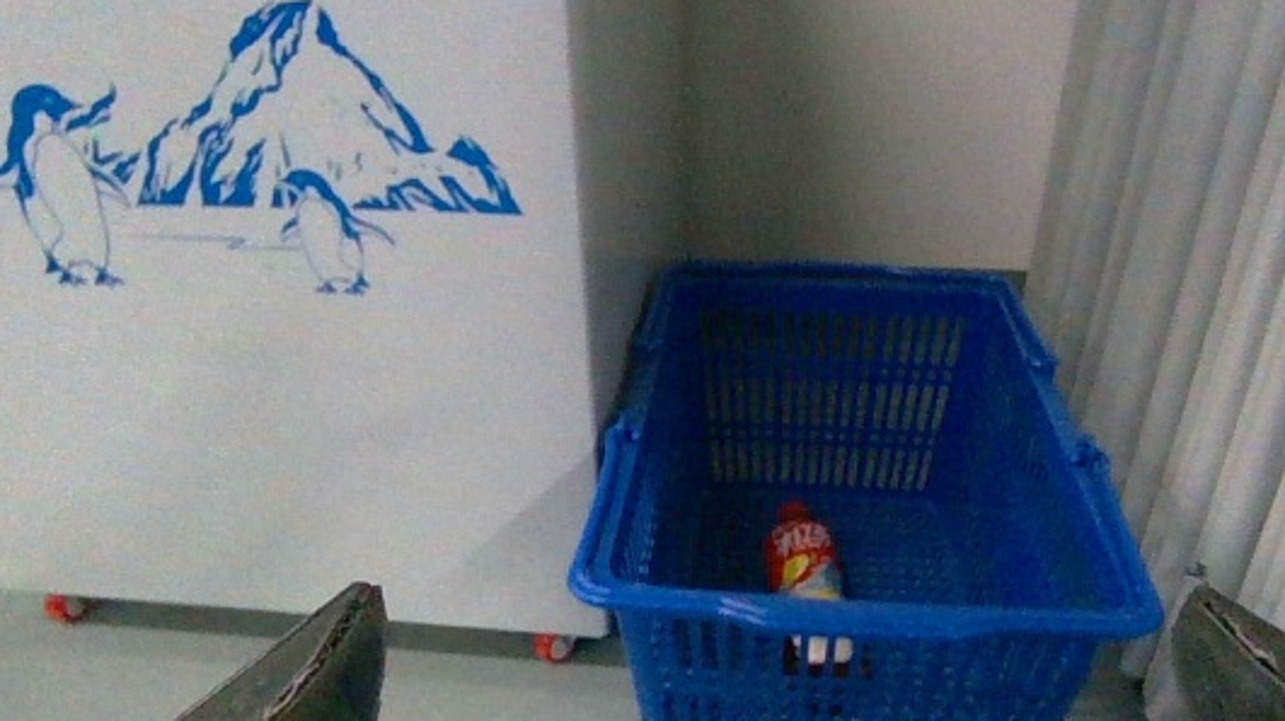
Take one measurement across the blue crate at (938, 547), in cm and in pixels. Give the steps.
True span ≈ 32.9 cm
Edges: (587, 522), (1143, 562)
Span in the image = √((1143 - 587)² + (562 - 522)²) = 557 px
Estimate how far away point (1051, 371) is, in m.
0.722
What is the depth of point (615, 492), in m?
0.643
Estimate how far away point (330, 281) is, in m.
0.621
